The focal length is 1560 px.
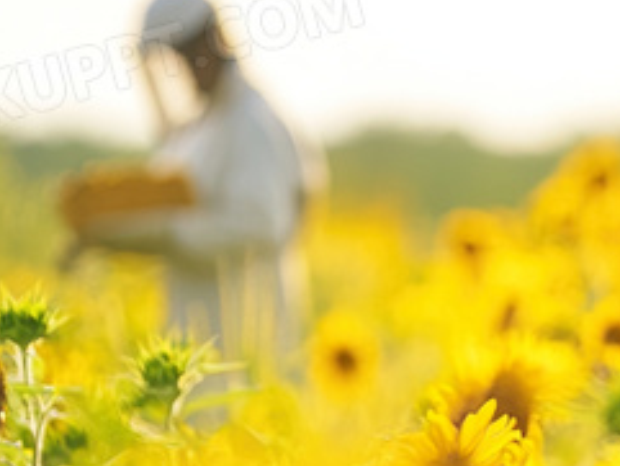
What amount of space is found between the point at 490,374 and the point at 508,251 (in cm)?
281

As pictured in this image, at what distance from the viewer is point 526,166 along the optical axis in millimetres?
23007

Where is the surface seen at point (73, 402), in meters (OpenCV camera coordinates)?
(-0.38, 0.28, 2.59)

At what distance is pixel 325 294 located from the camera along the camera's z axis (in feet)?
35.8

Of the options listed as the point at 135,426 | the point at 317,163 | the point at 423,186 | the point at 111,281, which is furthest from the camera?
the point at 423,186

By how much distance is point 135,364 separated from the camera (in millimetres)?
2557

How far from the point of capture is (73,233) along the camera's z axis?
5406 millimetres

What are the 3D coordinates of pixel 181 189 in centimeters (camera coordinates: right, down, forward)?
(-41, -14, 519)

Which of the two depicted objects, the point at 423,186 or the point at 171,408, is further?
the point at 423,186

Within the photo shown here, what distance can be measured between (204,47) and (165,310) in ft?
3.22

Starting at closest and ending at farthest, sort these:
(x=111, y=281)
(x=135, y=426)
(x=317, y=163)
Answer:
(x=135, y=426) → (x=317, y=163) → (x=111, y=281)

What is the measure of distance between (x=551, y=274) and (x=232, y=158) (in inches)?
45.3

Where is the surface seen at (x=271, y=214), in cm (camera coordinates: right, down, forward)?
(-13, -6, 539)

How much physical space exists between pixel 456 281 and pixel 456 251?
217mm

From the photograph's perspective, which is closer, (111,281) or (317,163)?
(317,163)

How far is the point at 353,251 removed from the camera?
37.3 ft

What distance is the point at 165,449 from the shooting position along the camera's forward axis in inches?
83.4

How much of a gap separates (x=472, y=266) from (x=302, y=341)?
740mm

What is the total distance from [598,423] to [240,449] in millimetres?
1207

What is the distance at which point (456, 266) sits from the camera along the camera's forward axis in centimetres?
610

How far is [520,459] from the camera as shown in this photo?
7.73 ft

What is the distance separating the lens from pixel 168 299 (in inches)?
223
